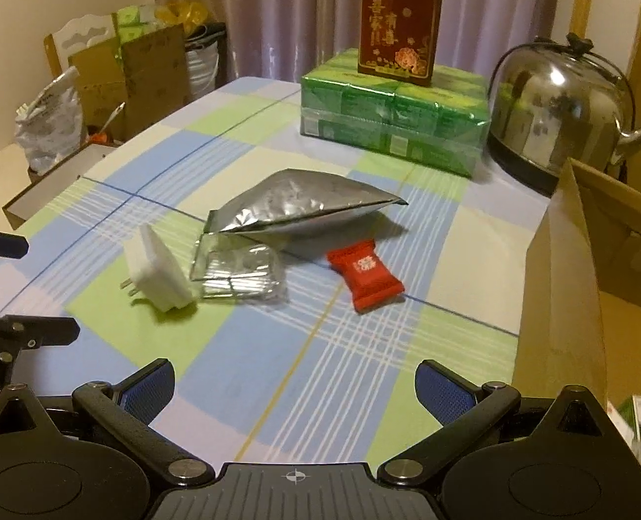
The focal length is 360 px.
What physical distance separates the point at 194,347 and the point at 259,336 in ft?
0.167

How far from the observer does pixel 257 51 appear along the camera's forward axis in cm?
141.2

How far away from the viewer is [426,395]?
123mm

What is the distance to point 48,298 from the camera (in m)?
0.285

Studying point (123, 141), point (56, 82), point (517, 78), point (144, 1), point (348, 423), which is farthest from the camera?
point (144, 1)

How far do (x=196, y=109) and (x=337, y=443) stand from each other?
58.0 centimetres

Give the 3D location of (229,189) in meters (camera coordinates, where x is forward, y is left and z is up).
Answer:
(0.419, 0.105, 0.084)

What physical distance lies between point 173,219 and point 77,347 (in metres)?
0.175

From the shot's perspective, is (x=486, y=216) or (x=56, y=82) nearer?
(x=486, y=216)

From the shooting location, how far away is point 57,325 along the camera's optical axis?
17.6cm

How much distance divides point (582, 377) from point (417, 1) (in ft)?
1.474

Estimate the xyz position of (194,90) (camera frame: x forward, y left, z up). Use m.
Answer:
(1.350, 0.505, 0.705)

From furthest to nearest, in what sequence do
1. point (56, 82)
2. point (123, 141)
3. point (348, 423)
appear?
point (123, 141)
point (56, 82)
point (348, 423)

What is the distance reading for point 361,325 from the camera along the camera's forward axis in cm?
29.2

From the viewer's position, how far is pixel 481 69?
1.172 m

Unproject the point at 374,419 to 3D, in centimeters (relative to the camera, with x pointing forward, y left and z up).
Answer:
(23.4, -3.8, -10.7)

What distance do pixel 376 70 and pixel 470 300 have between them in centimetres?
34.2

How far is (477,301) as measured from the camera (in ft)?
1.034

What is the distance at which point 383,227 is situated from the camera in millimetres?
379

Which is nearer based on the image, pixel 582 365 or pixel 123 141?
pixel 582 365

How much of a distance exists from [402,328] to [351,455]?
4.50 inches

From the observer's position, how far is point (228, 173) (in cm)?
44.1

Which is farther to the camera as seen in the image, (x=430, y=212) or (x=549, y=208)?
(x=430, y=212)
